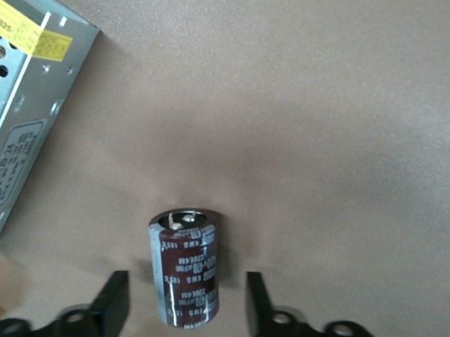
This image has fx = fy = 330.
Not the pixel distance, the real one: how far is the counter at (339, 121) from the brown cylindrical capacitor at (185, 268)?
Answer: About 9.0 cm
Please estimate the real-world length of the brown cylindrical capacitor at (185, 268), taking its longest visible dimension.
Answer: About 5.2 cm
Could you tell me the width of the brown cylindrical capacitor at (185, 268)?
Answer: About 2.8 cm
